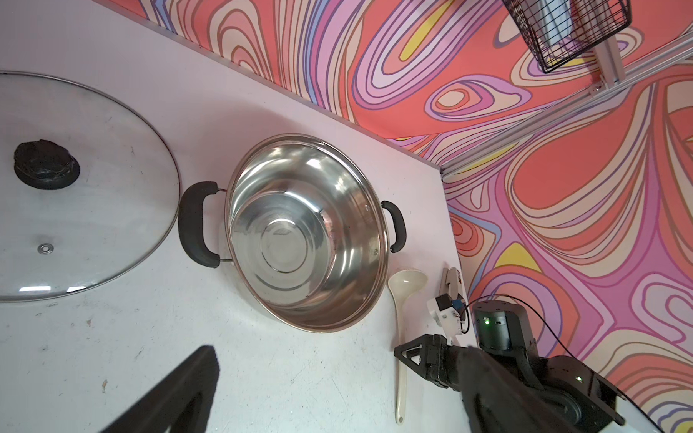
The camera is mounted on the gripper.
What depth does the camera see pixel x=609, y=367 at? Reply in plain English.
The range from the camera to pixel x=609, y=367 is 56.9 cm.
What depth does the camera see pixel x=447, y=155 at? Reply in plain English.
The range from the camera to pixel x=447, y=155 is 88.2 cm.
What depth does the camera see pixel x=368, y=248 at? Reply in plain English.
The range from the camera to pixel x=368, y=248 is 44.7 cm.
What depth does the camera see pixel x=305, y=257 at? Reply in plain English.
The range from the camera to pixel x=305, y=257 is 46.2 cm.
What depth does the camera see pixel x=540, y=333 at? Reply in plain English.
The range from the camera to pixel x=540, y=333 is 67.0 cm.
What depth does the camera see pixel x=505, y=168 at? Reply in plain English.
The range from the camera to pixel x=505, y=168 is 80.7 cm.
